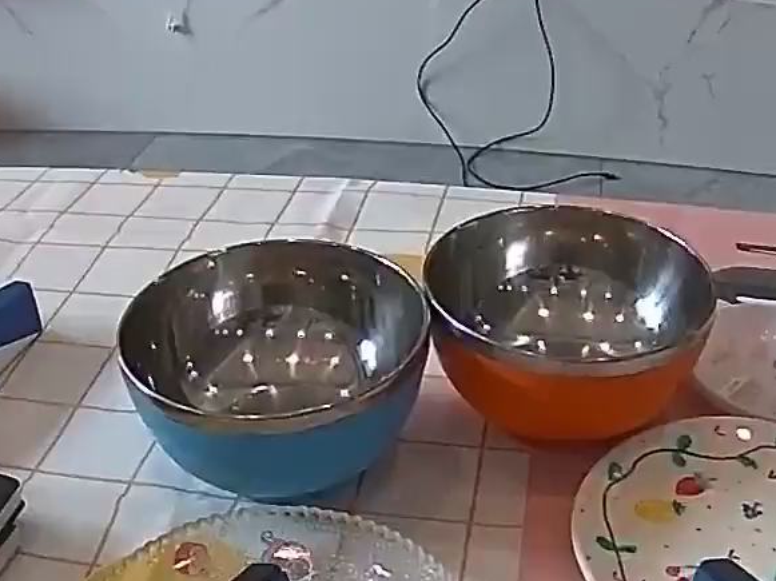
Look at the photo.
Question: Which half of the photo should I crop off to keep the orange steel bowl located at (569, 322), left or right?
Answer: left

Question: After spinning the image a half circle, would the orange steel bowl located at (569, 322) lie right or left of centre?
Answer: left

